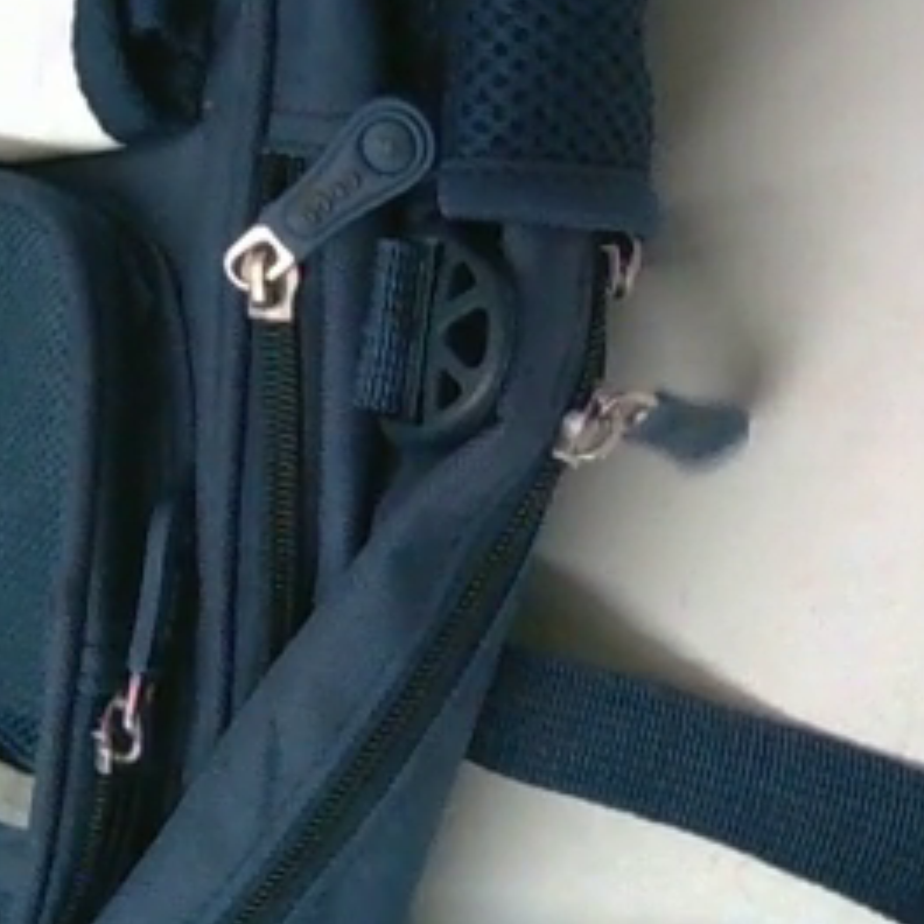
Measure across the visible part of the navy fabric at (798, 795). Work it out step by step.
Physical size ≈ 2.4 cm
Opposite edges: (774, 861), (822, 733)
Size in pixels = √((822 − 774)² + (861 − 733)²) = 137 px
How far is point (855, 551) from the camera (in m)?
0.229
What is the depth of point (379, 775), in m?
0.201
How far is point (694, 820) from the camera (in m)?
0.238
